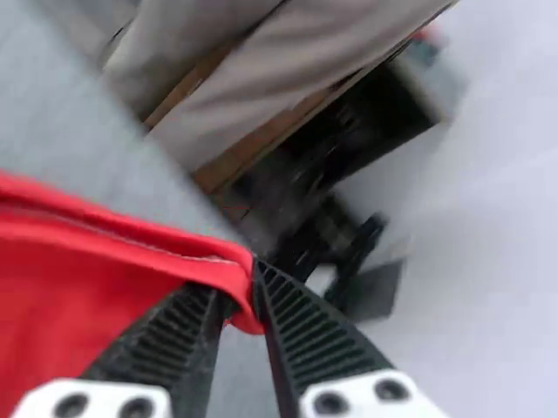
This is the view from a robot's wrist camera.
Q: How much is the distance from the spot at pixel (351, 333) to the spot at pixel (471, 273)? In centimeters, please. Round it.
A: 97
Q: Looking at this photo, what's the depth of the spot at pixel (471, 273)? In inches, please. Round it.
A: 37
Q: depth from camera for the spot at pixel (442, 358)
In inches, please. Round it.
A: 32
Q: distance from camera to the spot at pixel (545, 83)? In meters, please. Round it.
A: 1.15
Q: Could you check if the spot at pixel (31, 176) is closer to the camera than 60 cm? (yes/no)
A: Yes.
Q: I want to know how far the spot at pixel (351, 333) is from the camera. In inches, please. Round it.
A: 4
